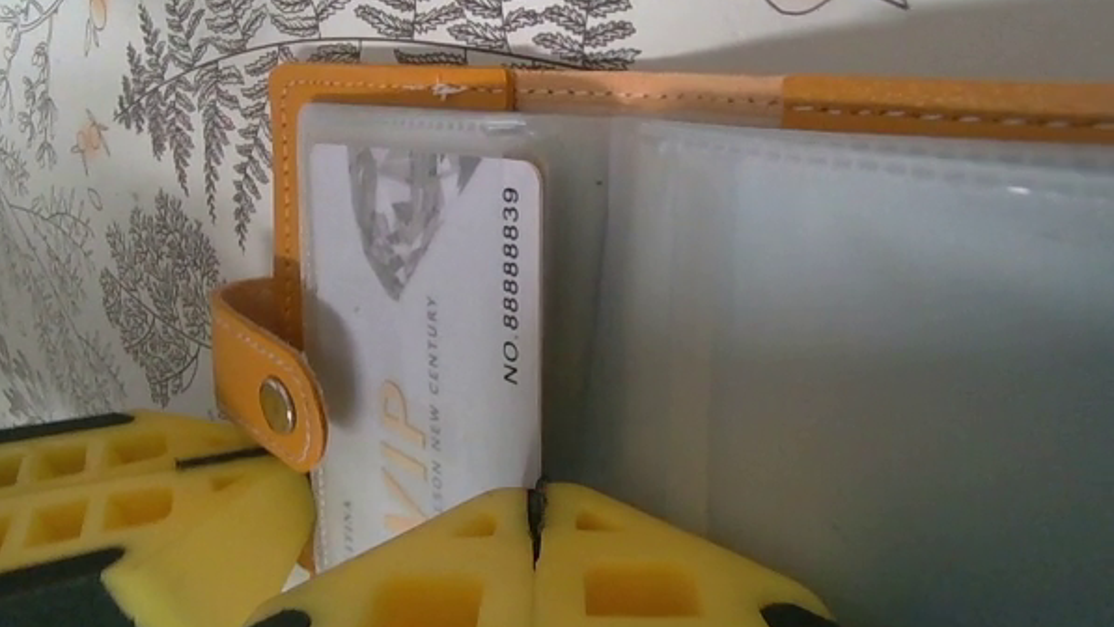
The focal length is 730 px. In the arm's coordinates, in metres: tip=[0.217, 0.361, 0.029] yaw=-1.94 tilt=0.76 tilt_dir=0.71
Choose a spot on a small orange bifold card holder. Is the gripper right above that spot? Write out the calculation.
Small orange bifold card holder: at (267, 383)
Where the gripper would land: (604, 482)
Gap right in the picture: about -0.052 m
Gap up in the picture: about 0.011 m
Picture right, in the arm's axes = (cos(yaw), sin(yaw)) = (cos(-1.94), sin(-1.94)) = (-0.361, -0.933)
Picture up, in the arm's axes = (-sin(yaw), cos(yaw)) = (0.933, -0.361)
Move = gap right * picture right + gap up * picture up = -0.052 * (-0.361, -0.933) + 0.011 * (0.933, -0.361) = (0.029, 0.045) m
Goal = tip + move = (0.217, 0.361) + (0.029, 0.045) = (0.246, 0.406) m
Length of the move = sqrt(0.029^2 + 0.045^2) = 0.054 m
Lined up (within 0.02 m)? 0.054 >= 0.02, so no
